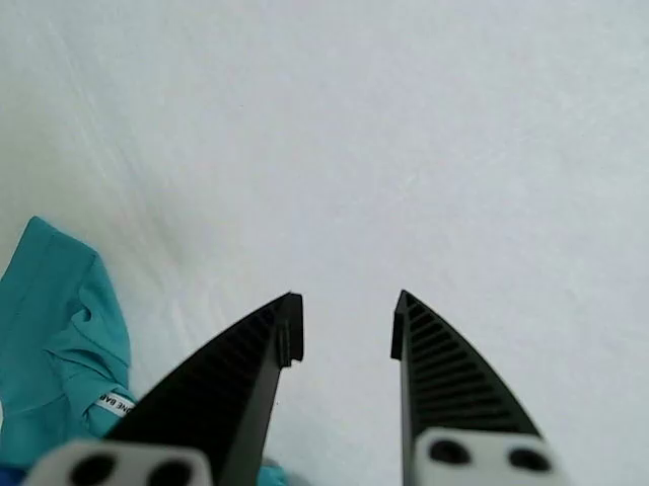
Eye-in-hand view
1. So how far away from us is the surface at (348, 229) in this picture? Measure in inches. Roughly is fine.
10 in
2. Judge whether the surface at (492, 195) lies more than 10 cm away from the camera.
Yes
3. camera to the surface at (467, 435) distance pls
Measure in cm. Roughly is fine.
8 cm
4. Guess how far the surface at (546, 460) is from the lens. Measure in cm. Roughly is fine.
7 cm
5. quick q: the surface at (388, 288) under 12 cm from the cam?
No
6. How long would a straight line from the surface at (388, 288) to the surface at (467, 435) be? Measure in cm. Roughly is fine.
18 cm
